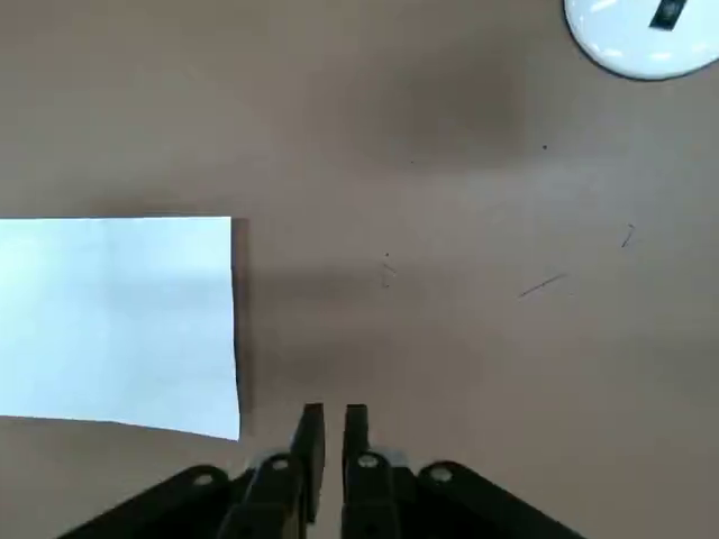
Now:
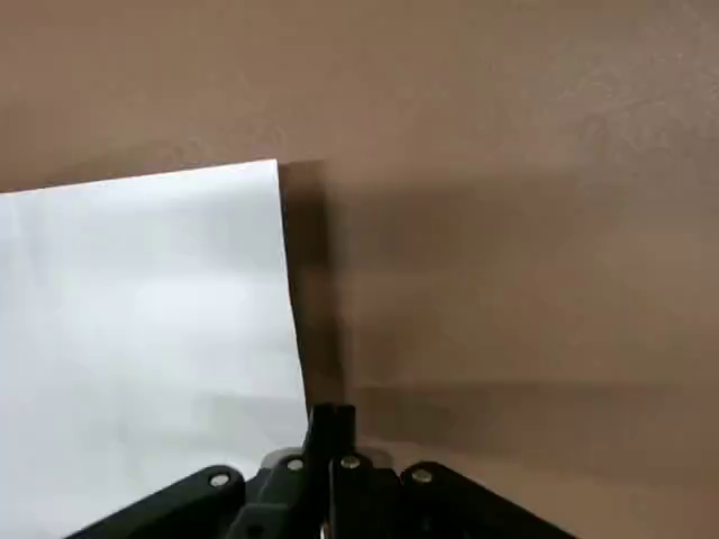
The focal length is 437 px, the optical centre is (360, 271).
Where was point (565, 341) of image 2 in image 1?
[326, 288]
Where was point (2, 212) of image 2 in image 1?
[93, 225]
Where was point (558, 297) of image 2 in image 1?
[324, 271]
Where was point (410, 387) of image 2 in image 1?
[272, 307]
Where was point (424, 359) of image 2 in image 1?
[277, 295]
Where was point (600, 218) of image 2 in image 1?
[336, 244]
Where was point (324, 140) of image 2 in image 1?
[245, 209]
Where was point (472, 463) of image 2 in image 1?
[294, 338]
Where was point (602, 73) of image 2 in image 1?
[336, 198]
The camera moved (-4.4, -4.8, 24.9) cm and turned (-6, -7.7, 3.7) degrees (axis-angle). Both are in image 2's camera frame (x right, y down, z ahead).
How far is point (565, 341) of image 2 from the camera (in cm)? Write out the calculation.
Same point in image 1: (326, 288)
Lens distortion: small
With the camera's turn undone = (326, 288) rotated by (6, 7.7, -3.7) degrees = (385, 242)
Shift in x = 385 − 565 = -180 px
Pixels from centre = 385 − 360 = 25 px
Depth = (focal length × move right − pixels from centre × move ahead) ÷ shift = (437 × (-4.4) − 25 × 24.9) ÷ (-180) = (-1922.8 − 622.5) ÷ (-180) = -2545.3 ÷ (-180) = 14.1 cm
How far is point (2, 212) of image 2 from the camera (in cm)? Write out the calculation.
Same point in image 1: (93, 225)
Lens distortion: small
With the camera's turn undone = (93, 225) rotated by (6, 7.7, -3.7) degrees = (161, 198)
Shift in x = 161 − 2 = 159 px
Pixels from centre = 161 − 360 = -199 px
Depth = (focal length × move right − pixels from centre × move ahead) ÷ shift = (437 × (-4.4) − (-199) × 24.9) ÷ 159 = (-1922.8 − (-4955.1)) ÷ 159 = 3032.3 ÷ 159 = 19.1 cm
